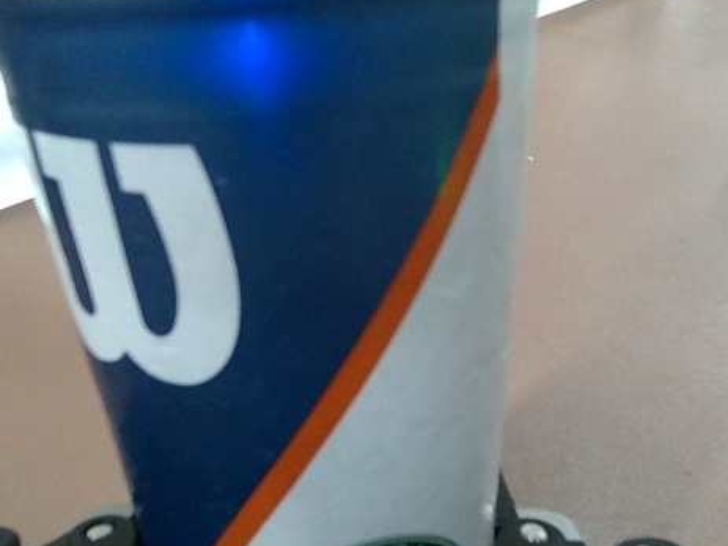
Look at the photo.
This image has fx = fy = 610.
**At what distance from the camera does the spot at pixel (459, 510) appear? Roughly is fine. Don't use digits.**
Ninety millimetres.

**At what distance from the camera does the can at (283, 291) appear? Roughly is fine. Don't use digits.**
Sixty-seven millimetres.

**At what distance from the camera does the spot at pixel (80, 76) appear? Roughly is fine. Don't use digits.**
Fifty-nine millimetres.

